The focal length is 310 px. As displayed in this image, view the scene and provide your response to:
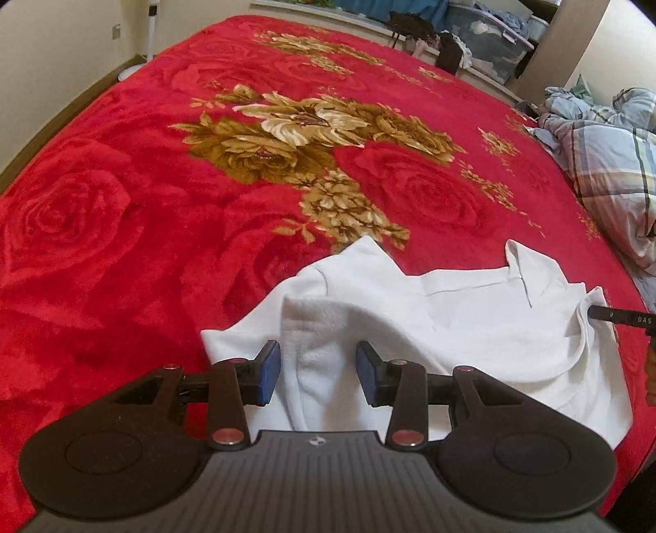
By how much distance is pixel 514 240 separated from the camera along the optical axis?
15.52 inches

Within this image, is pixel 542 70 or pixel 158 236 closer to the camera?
pixel 158 236

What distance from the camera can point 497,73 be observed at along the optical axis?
1.588m

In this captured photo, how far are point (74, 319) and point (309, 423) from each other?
0.574 ft

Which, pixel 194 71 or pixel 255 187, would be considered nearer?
pixel 255 187

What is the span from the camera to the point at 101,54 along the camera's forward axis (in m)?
1.000

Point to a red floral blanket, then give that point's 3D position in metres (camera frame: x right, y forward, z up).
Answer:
[122,213], at (-0.174, 0.225, 0.053)

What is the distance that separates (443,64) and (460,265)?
1926 mm

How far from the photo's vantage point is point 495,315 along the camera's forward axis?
0.270 meters

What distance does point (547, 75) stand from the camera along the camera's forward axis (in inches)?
52.67

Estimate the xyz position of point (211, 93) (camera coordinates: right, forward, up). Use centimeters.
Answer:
(-17.1, 40.1, 28.4)

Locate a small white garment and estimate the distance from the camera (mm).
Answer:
(451, 328), 237 mm

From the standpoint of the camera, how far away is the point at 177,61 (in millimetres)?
475

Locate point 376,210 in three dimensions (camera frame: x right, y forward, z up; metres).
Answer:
(0.062, 0.326, 0.069)

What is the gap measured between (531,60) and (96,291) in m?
2.626

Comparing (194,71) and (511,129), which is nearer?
(194,71)

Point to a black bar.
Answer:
[615, 317]

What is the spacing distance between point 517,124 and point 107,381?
1.644 metres

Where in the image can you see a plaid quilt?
(606, 163)

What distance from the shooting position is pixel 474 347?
222mm

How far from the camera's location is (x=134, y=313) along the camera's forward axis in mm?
183
